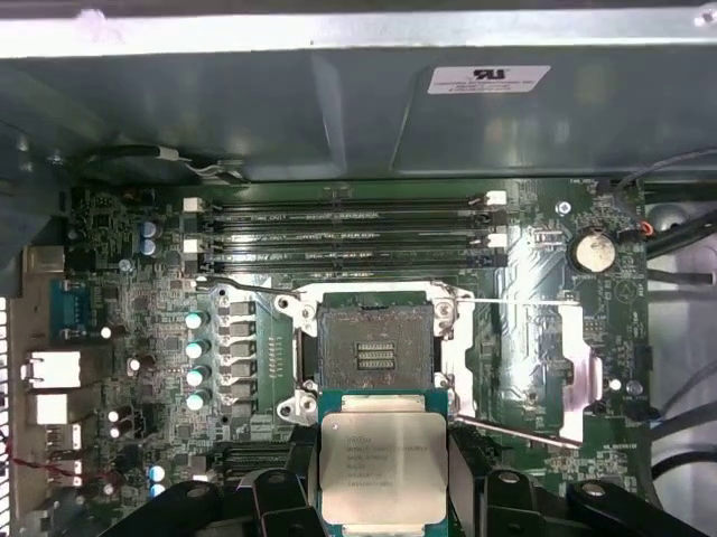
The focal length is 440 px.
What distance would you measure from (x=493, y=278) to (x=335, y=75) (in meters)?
0.148

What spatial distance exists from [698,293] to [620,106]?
0.535 ft

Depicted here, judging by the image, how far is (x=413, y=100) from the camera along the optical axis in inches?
5.32

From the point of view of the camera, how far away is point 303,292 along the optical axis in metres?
0.228

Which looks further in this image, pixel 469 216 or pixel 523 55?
pixel 469 216

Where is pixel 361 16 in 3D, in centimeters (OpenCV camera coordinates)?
(0.1, -4.8, 8.2)

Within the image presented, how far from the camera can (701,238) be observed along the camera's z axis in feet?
0.785

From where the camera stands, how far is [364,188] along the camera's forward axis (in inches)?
9.10

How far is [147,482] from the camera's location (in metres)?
0.229

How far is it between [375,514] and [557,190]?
0.180m

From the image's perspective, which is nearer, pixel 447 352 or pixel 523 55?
pixel 523 55

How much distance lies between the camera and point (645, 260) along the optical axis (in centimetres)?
23.2

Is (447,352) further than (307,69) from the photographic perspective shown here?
Yes

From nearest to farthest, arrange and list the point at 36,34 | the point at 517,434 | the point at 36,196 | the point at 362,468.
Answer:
the point at 36,34, the point at 362,468, the point at 36,196, the point at 517,434

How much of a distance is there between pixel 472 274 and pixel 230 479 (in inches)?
6.35

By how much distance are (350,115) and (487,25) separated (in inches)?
2.75

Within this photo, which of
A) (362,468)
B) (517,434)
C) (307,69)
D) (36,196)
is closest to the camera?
(307,69)

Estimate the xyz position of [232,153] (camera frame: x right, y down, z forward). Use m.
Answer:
(-0.055, -0.052, 0.193)

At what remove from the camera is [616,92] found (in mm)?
127

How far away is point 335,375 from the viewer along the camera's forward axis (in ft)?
0.499

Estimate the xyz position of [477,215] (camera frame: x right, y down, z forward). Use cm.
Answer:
(6.0, -2.9, 22.2)

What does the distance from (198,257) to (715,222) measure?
0.273 meters

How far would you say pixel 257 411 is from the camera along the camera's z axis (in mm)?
231
